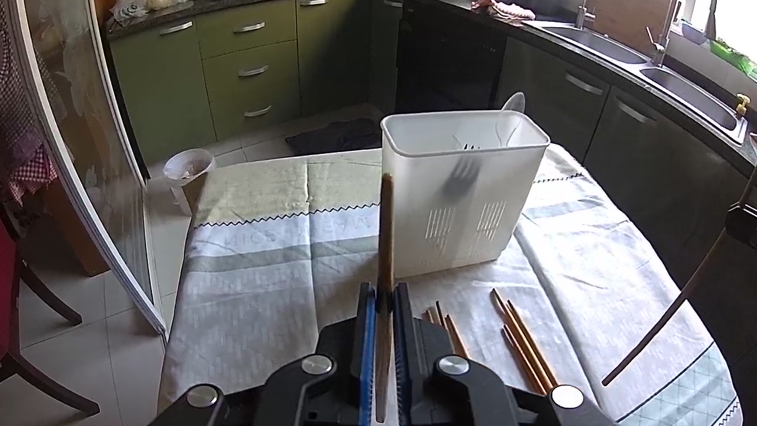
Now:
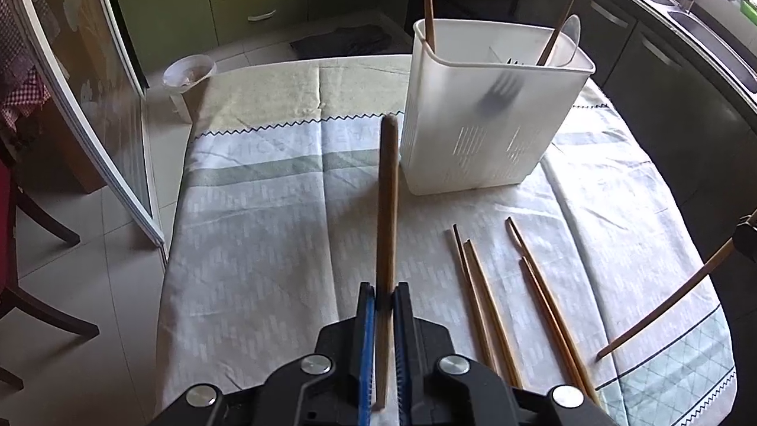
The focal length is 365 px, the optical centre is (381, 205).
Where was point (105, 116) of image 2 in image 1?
[108, 202]
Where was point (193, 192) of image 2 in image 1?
[192, 276]
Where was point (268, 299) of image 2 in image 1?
[261, 373]
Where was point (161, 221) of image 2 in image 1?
[162, 309]
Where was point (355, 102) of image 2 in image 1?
[340, 195]
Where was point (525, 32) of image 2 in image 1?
[485, 117]
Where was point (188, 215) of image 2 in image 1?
[188, 297]
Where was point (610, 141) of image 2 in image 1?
[586, 208]
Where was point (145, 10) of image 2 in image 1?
[146, 101]
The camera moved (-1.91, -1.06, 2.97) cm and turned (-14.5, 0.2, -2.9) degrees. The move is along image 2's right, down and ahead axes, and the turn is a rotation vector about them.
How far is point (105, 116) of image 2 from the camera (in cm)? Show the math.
Same point in image 1: (108, 202)
Lens distortion: too large to triangulate
Depth ≈ 80.0 cm
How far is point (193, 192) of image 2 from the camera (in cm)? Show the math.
Same point in image 1: (192, 276)
Lens distortion: too large to triangulate
Depth ≈ 32.8 cm
